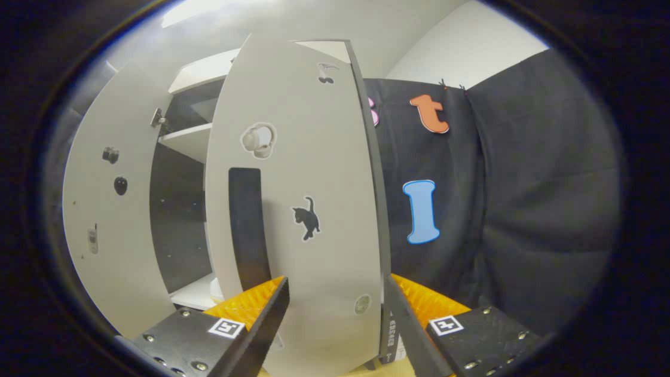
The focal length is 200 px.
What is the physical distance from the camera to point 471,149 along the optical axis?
799 mm

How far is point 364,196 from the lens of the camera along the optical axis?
1.001 ft

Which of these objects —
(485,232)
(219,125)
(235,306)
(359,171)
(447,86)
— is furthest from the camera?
(447,86)

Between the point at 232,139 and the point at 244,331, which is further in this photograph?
the point at 232,139

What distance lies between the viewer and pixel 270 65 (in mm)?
234

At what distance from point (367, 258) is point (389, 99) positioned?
0.883 meters

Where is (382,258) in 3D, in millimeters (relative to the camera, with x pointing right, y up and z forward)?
(81, -135, 301)

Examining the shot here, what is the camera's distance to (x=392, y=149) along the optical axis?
0.805 m

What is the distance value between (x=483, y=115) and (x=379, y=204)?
102.7 centimetres

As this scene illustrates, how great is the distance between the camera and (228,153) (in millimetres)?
184

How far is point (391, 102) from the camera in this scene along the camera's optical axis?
845 mm

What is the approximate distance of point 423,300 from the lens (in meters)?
0.091

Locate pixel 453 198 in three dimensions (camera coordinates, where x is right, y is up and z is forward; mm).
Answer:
(555, -45, 774)

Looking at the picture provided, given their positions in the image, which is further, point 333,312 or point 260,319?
point 333,312

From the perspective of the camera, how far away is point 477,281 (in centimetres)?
73.0

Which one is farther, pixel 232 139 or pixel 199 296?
pixel 199 296

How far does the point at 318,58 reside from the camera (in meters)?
0.306

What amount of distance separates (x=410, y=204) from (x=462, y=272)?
54.3 centimetres

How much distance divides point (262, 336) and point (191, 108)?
660mm

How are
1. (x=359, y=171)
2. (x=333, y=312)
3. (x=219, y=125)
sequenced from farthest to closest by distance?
(x=359, y=171), (x=333, y=312), (x=219, y=125)

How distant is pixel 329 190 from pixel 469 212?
0.841m

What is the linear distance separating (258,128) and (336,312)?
310mm

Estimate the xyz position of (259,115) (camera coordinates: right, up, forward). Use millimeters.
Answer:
(-95, 107, 215)
